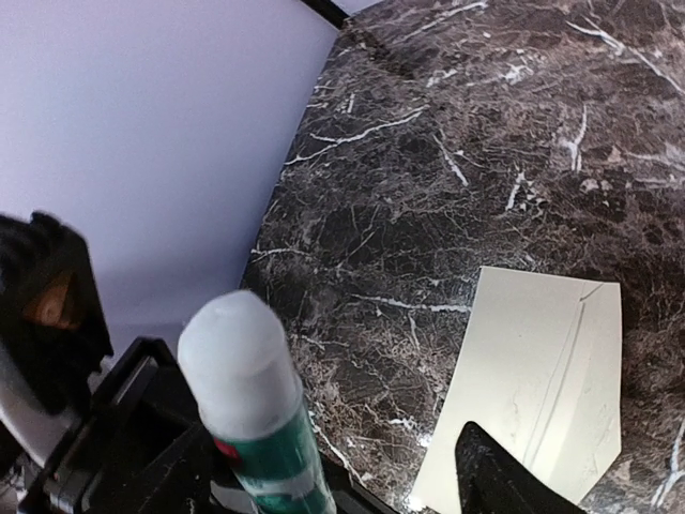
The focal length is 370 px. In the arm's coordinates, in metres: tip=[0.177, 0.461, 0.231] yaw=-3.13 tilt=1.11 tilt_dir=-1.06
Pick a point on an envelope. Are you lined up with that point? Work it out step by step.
Envelope: at (536, 377)
Where the gripper would land, going straight down: (333, 444)
Error right in the image ≈ 0.006 m
Error up in the image ≈ 0.029 m
Image right, in the arm's axes = (cos(yaw), sin(yaw)) = (cos(-3.13), sin(-3.13)) = (-1.000, -0.012)
Image up, in the arm's axes = (-sin(yaw), cos(yaw)) = (0.012, -1.000)
Move = error right * image right + error up * image up = 0.006 * (-1.000, -0.012) + 0.029 * (0.012, -1.000) = (-0.006, -0.029) m
New position = tip + move = (0.177, 0.461) + (-0.006, -0.029) = (0.171, 0.432) m
Distance to move = sqrt((-0.006)^2 + (-0.029)^2) = 0.030 m
Lined up (within 0.02 m)? 0.030 >= 0.02, so no
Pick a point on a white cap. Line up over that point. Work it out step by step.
White cap: at (233, 358)
Where the gripper would land, going straight down: (333, 444)
Error right in the image ≈ 0.021 m (as if seen from straight overhead; perspective puts the point's pixel left of the landing spot)
Error up in the image ≈ 0.016 m
Image right, in the arm's axes = (cos(yaw), sin(yaw)) = (cos(-3.13), sin(-3.13)) = (-1.000, -0.012)
Image up, in the arm's axes = (-sin(yaw), cos(yaw)) = (0.012, -1.000)
Move = error right * image right + error up * image up = 0.021 * (-1.000, -0.012) + 0.016 * (0.012, -1.000) = (-0.021, -0.016) m
New position = tip + move = (0.177, 0.461) + (-0.021, -0.016) = (0.156, 0.445) m
Distance to move = sqrt((-0.021)^2 + (-0.016)^2) = 0.026 m
Lined up to begin with (within 0.02 m)? 0.026 >= 0.02, so no
